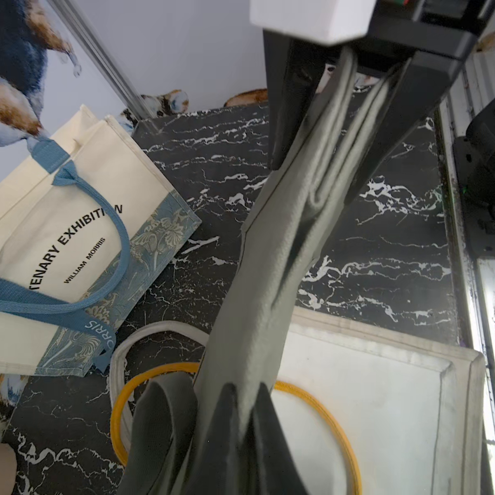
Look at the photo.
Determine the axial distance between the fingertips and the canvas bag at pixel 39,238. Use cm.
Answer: 26
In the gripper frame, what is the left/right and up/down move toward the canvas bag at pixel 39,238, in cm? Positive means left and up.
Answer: (+27, -7)
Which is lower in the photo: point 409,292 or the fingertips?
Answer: the fingertips
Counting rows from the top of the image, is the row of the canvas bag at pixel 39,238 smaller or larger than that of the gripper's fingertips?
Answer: smaller
